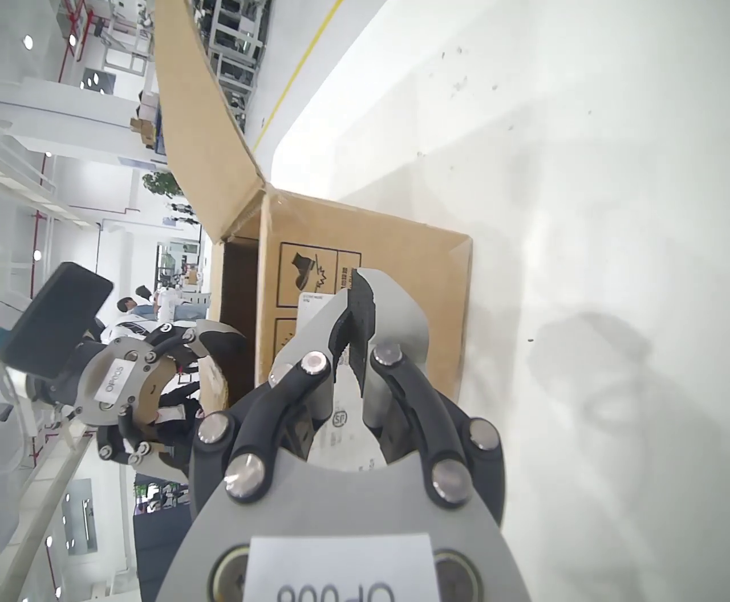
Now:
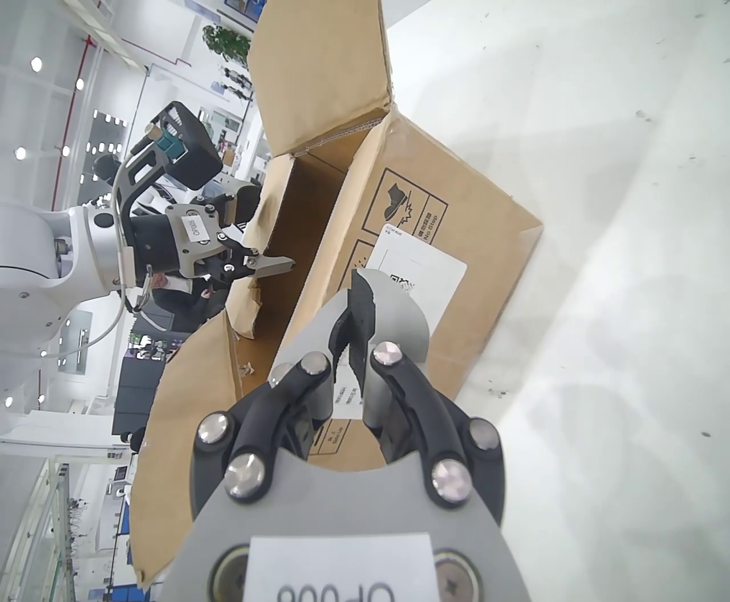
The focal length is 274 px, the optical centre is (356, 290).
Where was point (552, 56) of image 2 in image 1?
[370, 133]
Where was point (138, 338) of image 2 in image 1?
[144, 490]
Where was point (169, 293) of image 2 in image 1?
[163, 426]
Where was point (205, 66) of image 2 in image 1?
[152, 207]
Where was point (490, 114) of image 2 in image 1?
[349, 183]
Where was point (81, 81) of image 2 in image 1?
[38, 252]
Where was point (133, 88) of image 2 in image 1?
[89, 245]
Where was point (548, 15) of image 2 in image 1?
[361, 107]
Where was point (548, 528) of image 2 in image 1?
hidden
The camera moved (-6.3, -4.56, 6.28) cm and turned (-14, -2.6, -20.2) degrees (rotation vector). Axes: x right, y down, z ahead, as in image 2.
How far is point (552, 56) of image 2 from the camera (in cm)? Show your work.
Same point in image 1: (370, 133)
Lens distortion: too large to triangulate
Estimated depth ≈ 22.1 cm
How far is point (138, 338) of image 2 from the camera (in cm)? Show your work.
Same point in image 1: (144, 490)
Lens distortion: too large to triangulate
Estimated depth ≈ 441.5 cm
